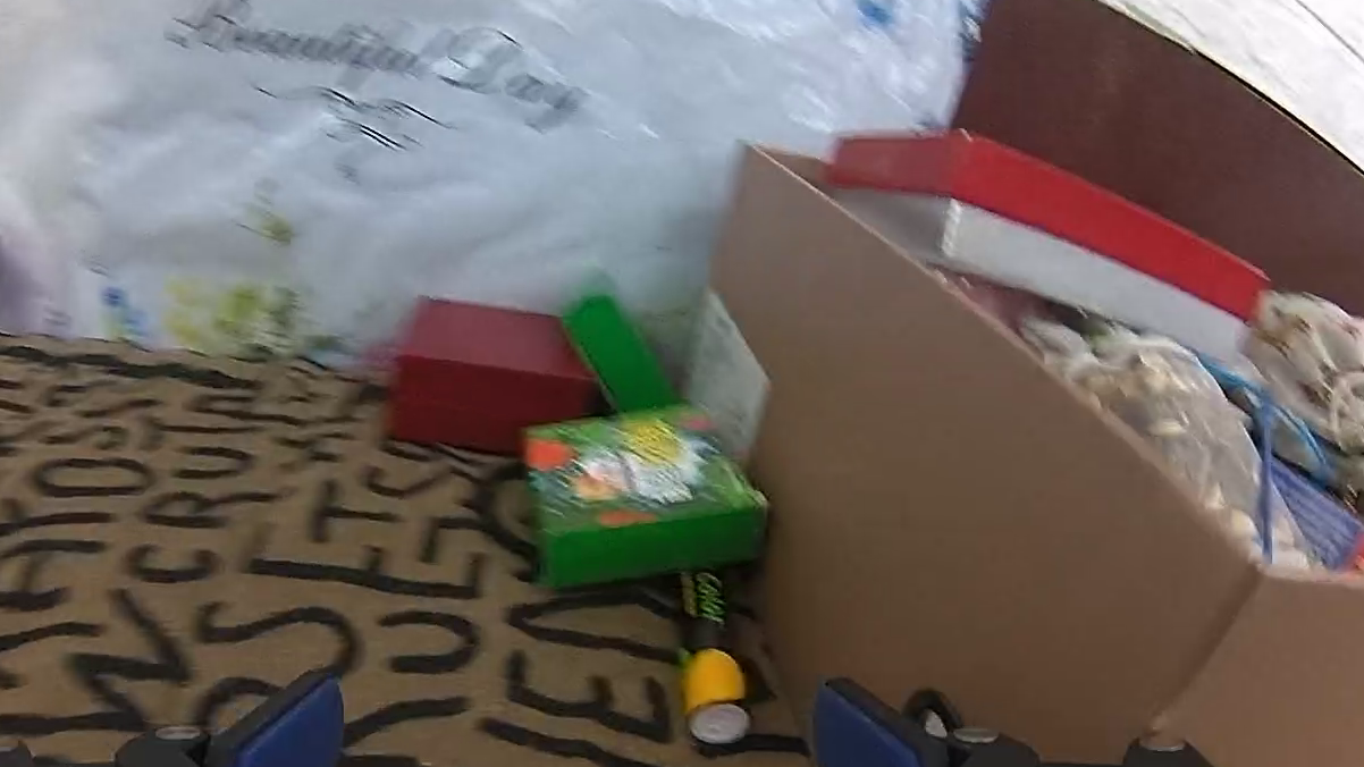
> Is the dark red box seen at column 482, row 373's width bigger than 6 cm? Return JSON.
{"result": true}
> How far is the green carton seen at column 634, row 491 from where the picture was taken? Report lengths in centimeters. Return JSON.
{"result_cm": 24.7}
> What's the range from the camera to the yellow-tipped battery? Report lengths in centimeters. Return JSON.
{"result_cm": 20.7}
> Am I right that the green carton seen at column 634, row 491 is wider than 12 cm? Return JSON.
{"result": false}
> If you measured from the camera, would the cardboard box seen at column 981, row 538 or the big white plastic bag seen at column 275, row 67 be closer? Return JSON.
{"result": "cardboard box"}
